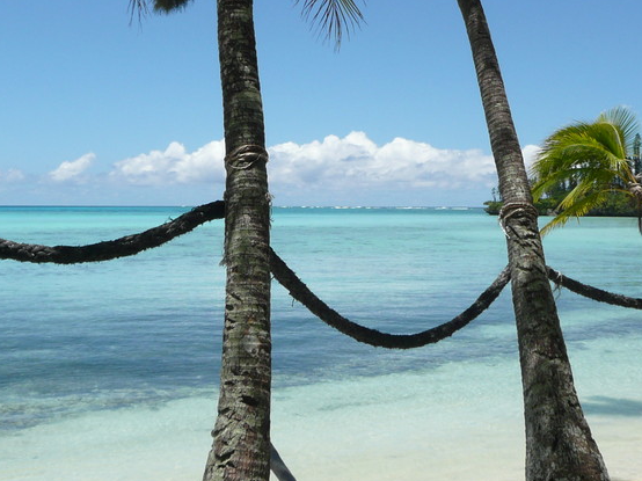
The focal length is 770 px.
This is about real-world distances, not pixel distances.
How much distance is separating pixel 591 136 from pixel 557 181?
69cm

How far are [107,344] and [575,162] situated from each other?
12200 millimetres

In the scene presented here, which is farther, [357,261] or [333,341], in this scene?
[357,261]

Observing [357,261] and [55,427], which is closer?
[55,427]

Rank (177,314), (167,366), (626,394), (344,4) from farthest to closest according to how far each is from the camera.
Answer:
(177,314), (167,366), (626,394), (344,4)

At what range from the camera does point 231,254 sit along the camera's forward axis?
3487 mm

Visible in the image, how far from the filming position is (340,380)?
1427 cm

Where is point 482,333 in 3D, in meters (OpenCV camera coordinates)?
(4.14, 2.36, 19.74)

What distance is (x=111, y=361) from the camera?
53.0ft

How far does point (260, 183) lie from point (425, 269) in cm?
3357

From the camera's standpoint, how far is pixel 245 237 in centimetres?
348

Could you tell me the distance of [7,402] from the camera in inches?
498

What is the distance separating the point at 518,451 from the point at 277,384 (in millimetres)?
5409

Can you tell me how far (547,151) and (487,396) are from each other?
4896 mm

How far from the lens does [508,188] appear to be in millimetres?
4805

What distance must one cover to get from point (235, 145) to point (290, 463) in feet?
21.9

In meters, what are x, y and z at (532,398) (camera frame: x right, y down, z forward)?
(1.19, 0.88, 4.34)

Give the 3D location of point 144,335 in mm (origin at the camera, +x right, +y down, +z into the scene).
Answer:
(-4316, 2316, 19198)

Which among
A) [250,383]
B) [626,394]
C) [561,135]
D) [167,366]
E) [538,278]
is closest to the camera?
[250,383]

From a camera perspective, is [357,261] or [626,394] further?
[357,261]

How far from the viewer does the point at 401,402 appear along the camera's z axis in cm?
1261

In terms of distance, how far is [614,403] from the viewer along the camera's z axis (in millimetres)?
12271

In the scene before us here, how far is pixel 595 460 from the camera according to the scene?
13.7ft
